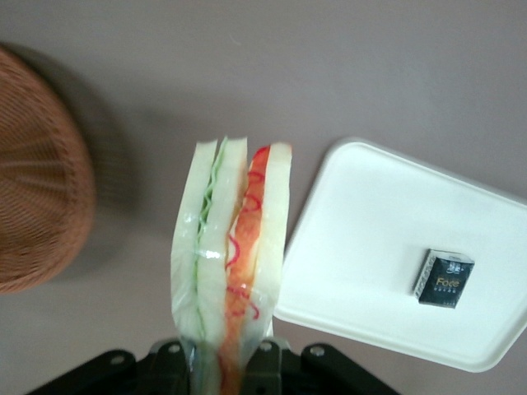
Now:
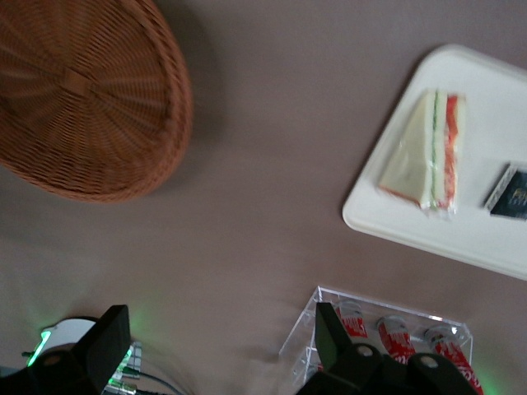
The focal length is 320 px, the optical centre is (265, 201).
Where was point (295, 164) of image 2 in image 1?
hidden
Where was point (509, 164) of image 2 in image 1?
[429, 250]
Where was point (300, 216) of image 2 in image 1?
hidden
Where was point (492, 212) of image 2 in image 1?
[421, 299]
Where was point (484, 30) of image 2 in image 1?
[383, 127]
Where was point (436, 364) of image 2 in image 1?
on the gripper
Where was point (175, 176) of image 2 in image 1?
[85, 262]
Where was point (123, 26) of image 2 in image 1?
[26, 112]
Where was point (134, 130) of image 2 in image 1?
[36, 214]
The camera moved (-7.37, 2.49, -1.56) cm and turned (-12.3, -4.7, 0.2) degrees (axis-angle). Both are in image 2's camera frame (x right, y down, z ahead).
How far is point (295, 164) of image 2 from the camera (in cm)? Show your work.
Match in image 1: hidden, so can't triangulate
Estimated depth ≈ 44.5 cm
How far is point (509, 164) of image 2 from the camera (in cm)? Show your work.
Match in image 1: (429, 250)
Lens distortion: small
Without the rotation = (429, 250) rotated by (12.3, 4.7, -0.2) degrees = (462, 181)
Disparity in x = 462 − 509 = -47 px
Pixels from centre = 462 − 265 = 197 px
Depth = (focal length × move right − pixels from centre × move ahead) ÷ disparity = (320 × (-7.37) − 197 × (-1.56)) ÷ (-47) = (-2358.4 − (-307.32)) ÷ (-47) = -2051.08 ÷ (-47) = 43.6 cm
